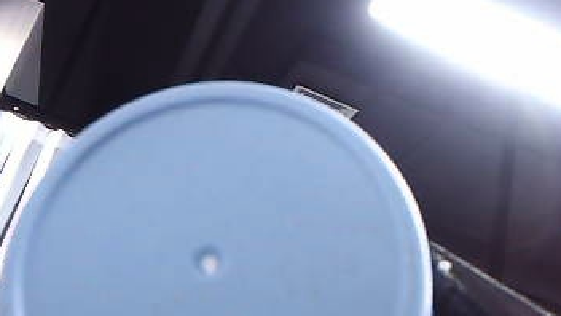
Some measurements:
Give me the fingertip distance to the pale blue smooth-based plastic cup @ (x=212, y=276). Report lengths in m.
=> about 0.043 m
